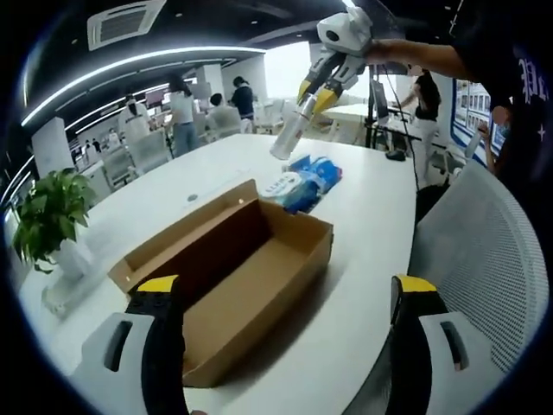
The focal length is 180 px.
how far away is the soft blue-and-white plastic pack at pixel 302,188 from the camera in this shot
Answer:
about 0.42 m
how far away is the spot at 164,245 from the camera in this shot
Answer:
about 0.33 m
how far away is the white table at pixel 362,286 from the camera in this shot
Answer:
about 0.25 m
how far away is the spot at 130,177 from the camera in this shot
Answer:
about 1.35 m
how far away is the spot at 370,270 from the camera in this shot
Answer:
about 0.28 m
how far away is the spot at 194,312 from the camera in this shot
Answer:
about 0.23 m
